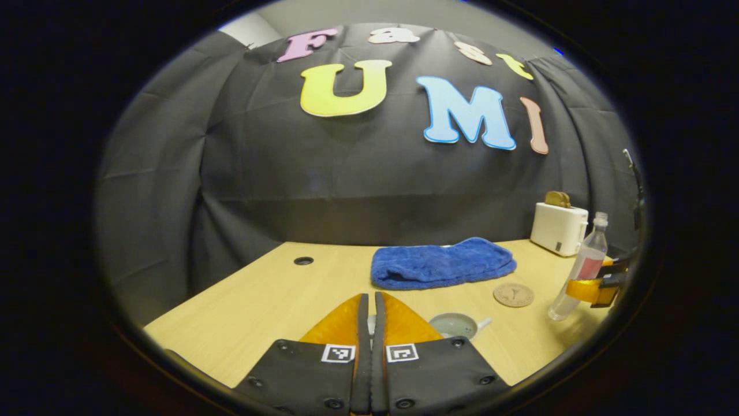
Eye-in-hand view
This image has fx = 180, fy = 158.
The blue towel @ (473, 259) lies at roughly 387 millimetres from the camera.
